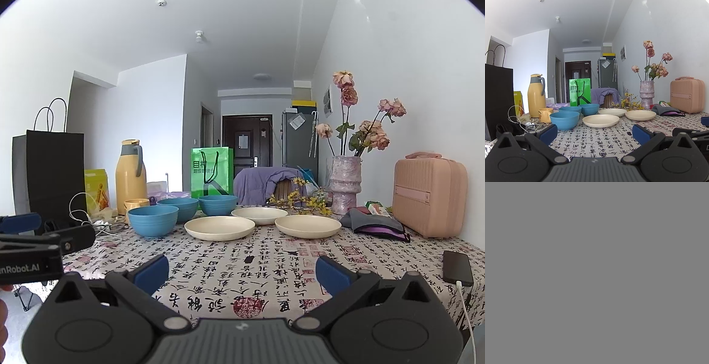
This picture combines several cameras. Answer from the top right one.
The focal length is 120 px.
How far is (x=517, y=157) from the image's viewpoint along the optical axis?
47 millimetres

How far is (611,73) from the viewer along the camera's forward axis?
3.47 m

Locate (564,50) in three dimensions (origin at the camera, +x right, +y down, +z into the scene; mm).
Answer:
(-1397, -1753, 4721)

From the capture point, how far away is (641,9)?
4.694ft

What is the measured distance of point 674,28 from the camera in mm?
829

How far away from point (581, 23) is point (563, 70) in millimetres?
2542

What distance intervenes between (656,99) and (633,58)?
1.04m

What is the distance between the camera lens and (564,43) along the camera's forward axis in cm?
407.8

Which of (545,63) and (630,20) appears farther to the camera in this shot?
(545,63)

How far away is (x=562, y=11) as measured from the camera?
2.15 meters

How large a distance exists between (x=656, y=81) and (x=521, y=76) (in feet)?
10.64

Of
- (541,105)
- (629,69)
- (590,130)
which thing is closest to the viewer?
(590,130)

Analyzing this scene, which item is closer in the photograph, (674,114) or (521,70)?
(674,114)

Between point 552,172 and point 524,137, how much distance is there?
0.06m

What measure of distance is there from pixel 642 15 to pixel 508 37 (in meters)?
3.57

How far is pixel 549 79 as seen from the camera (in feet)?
10.17

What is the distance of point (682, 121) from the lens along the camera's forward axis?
49.8 centimetres

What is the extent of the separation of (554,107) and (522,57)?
2849mm

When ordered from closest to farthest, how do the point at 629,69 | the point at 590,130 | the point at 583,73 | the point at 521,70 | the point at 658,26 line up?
1. the point at 590,130
2. the point at 658,26
3. the point at 629,69
4. the point at 521,70
5. the point at 583,73

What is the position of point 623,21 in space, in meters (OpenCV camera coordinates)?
(0.627, -1.645, 2.396)

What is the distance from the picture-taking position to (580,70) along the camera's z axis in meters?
5.15

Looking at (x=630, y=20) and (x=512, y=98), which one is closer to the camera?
(x=512, y=98)

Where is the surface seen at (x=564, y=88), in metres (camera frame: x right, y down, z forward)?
(-1.380, -0.098, 4.919)
